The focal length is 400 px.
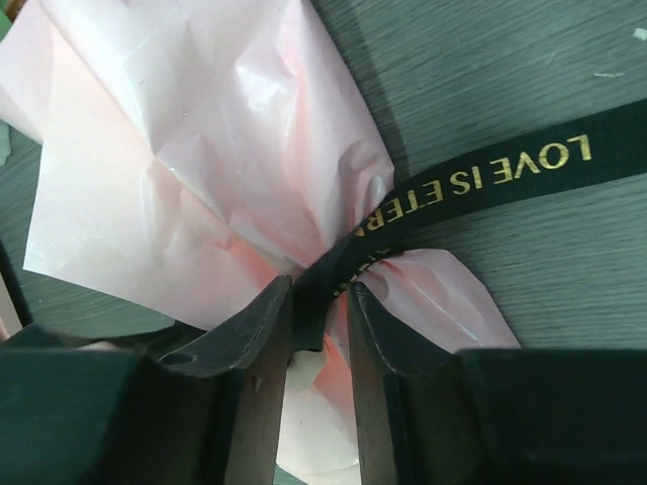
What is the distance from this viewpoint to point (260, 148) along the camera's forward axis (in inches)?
6.12

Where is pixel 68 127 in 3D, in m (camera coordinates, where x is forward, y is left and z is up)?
(0.193, 0.127, 0.056)

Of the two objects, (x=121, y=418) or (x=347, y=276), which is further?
(x=347, y=276)

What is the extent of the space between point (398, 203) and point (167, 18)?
10.9cm

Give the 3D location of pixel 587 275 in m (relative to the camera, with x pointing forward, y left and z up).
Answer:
(0.154, -0.103, -0.013)

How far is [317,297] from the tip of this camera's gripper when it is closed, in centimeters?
0.5

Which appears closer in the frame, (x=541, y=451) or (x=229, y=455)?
(x=541, y=451)

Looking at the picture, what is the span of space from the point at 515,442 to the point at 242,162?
143 mm

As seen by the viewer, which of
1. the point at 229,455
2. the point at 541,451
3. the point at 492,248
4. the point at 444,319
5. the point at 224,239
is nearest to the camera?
the point at 541,451

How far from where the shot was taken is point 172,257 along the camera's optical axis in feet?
0.672

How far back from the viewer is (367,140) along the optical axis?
0.156 metres

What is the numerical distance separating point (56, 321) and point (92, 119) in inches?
12.84

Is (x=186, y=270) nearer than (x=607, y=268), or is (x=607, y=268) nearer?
(x=607, y=268)

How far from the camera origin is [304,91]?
148 mm

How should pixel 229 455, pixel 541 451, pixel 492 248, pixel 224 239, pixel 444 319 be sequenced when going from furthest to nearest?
pixel 224 239
pixel 492 248
pixel 444 319
pixel 229 455
pixel 541 451

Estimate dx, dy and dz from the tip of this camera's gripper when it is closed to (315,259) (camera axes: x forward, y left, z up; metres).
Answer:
(0.010, 0.001, 0.011)

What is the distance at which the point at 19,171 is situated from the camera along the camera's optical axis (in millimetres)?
379

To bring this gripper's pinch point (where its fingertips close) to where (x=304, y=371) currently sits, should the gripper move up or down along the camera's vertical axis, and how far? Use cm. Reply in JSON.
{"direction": "down", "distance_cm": 3.6}

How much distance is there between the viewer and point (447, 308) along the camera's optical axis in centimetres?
14.3

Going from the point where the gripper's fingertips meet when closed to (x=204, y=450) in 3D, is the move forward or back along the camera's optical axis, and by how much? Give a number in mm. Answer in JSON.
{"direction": "back", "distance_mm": 94}

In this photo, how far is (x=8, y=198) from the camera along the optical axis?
407mm

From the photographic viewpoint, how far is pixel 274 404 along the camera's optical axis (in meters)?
0.101

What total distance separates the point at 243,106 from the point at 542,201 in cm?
12.3

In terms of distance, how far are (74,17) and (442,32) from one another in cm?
13.6

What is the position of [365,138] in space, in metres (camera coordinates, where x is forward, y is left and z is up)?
(0.155, -0.016, 0.040)

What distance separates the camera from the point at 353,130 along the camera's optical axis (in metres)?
0.152

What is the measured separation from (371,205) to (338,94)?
45 mm
